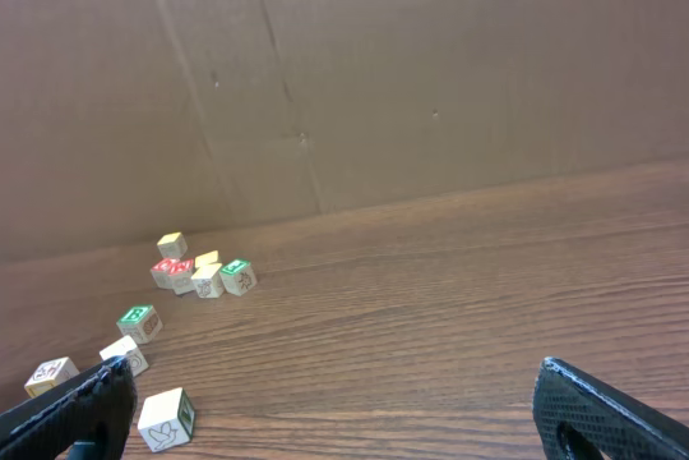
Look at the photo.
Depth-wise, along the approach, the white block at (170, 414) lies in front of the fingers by 14.9 centimeters.
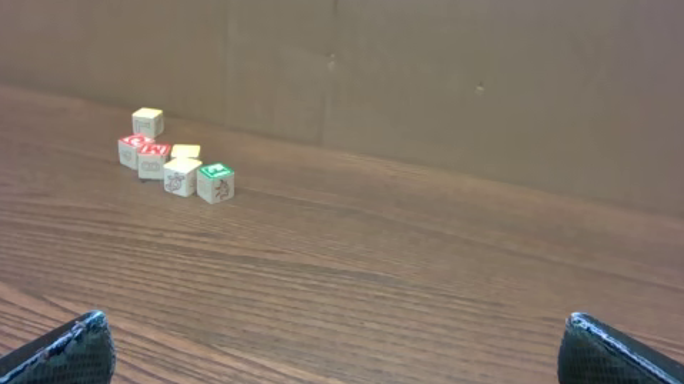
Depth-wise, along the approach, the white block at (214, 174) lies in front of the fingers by 35.8 centimeters.
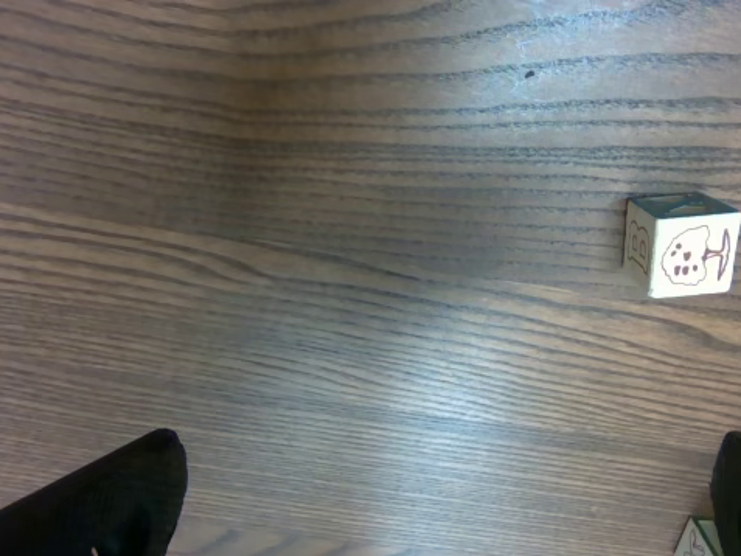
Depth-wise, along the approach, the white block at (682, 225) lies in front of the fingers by 9.3 centimeters.
